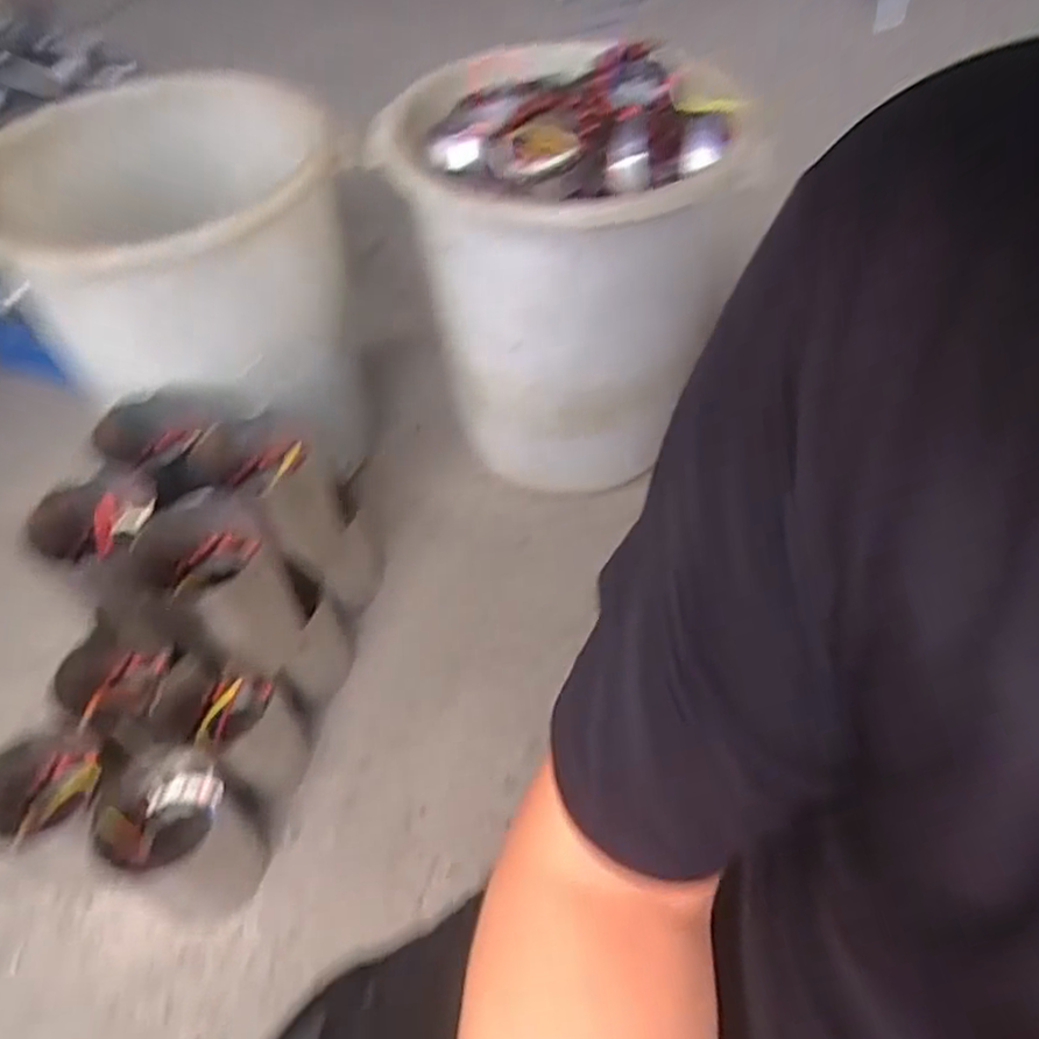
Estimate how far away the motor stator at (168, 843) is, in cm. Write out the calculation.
Endpoints: (89, 832), (266, 833)
Physical span ≈ 17.9 cm
Span in the image = √((266 - 89)² + (833 - 832)²) = 177 px
Focal length ≈ 820 px
Distance = focal length · physical span / span in the image = 820 · 17.9 / 177 = 82.9 cm
